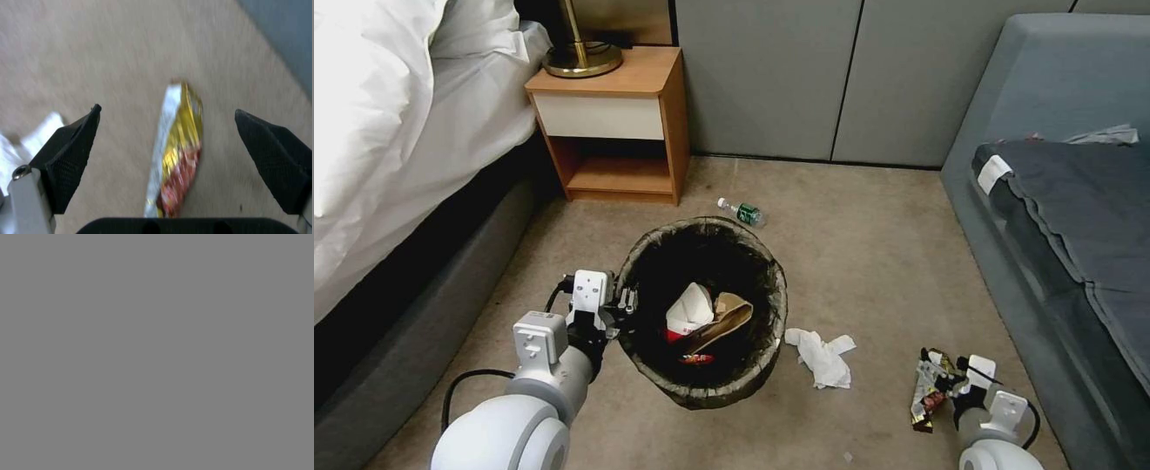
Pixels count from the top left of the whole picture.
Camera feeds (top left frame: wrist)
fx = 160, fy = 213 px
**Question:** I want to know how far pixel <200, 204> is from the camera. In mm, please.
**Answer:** 158 mm.

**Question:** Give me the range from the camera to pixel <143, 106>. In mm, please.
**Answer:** 210 mm.

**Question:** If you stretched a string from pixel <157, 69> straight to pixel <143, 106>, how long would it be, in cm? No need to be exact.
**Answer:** 5 cm.

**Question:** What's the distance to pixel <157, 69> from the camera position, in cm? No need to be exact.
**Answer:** 23 cm.

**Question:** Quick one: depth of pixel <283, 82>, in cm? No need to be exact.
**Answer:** 21 cm.

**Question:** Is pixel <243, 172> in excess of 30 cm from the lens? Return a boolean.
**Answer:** False

